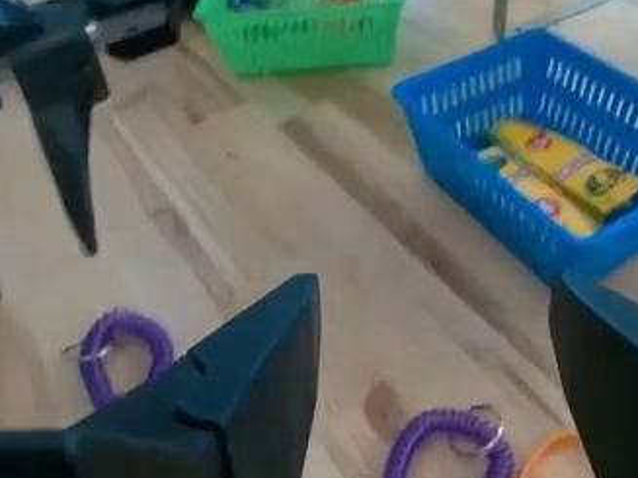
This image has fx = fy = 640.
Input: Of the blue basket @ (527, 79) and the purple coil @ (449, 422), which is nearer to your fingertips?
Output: purple coil
